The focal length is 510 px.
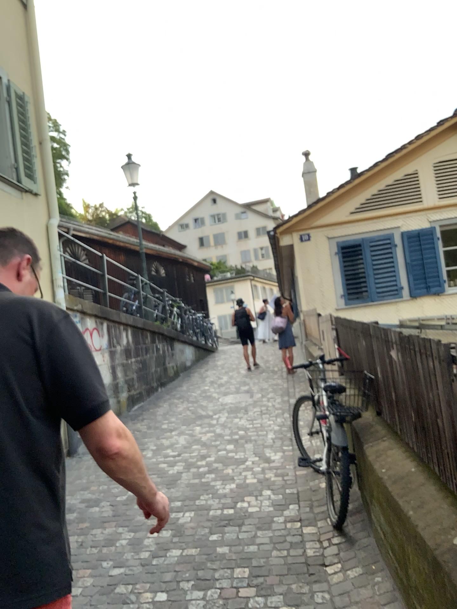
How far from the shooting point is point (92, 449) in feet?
3.78

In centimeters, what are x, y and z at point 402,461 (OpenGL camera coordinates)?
(87, -80, -258)

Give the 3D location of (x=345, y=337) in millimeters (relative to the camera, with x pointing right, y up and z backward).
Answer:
(936, -284, -4152)

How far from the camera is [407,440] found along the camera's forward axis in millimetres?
2479

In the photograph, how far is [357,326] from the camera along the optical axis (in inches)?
149

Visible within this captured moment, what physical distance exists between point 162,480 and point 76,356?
3.80 metres

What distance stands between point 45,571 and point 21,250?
760 millimetres

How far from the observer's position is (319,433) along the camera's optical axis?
4.36 m

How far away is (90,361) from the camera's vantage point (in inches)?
44.3

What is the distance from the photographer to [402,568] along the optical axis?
229cm

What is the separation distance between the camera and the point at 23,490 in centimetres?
103

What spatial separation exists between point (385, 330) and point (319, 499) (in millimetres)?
1689

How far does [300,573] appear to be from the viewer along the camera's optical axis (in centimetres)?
282

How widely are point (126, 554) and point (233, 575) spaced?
79 cm

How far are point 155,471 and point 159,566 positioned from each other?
5.89ft

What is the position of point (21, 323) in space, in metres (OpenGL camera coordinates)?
(-0.44, -0.04, -1.08)

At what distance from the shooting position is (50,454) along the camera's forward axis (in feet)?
3.59

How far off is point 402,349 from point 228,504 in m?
2.18
